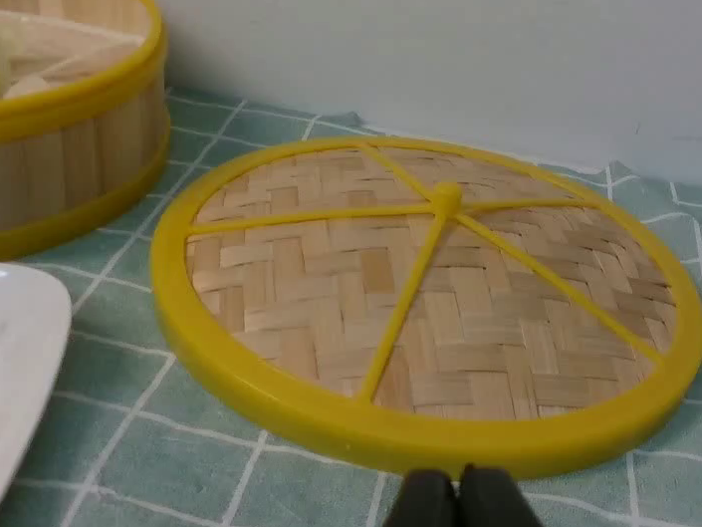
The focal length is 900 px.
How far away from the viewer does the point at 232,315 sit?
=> Around 35.1 cm.
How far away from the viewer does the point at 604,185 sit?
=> Around 52.9 cm.
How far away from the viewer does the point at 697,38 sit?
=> Around 49.8 cm.
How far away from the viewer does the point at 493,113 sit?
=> Around 54.5 cm.
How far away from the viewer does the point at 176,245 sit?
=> Around 38.6 cm.
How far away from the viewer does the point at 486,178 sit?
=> Around 47.1 cm.
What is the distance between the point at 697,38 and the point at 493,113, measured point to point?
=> 12.2 cm
